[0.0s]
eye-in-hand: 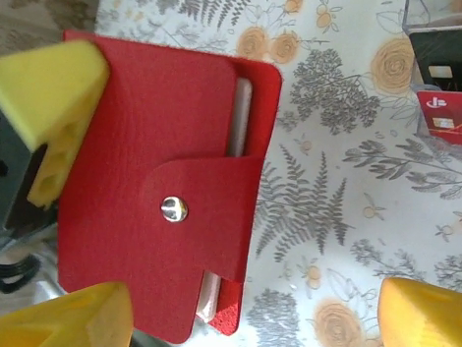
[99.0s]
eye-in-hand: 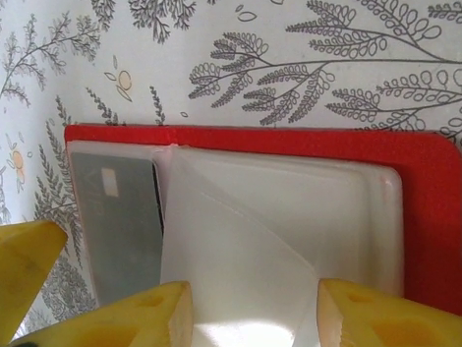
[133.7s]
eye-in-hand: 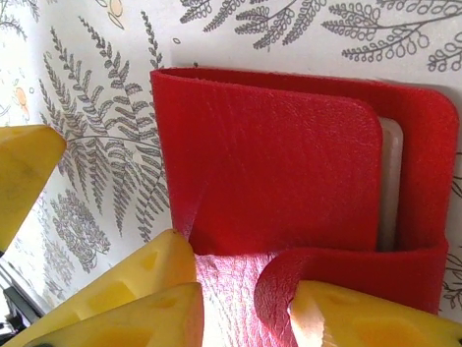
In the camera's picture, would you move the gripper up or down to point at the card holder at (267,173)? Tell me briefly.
Up, in its own frame.

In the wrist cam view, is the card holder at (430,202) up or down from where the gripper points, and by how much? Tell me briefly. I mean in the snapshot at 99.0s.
A correction of 3 cm up.

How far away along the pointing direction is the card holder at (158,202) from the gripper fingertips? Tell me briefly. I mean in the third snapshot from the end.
About 5 cm along the axis.

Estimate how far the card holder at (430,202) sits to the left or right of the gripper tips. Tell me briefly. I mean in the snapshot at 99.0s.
Approximately 4 cm to the right.

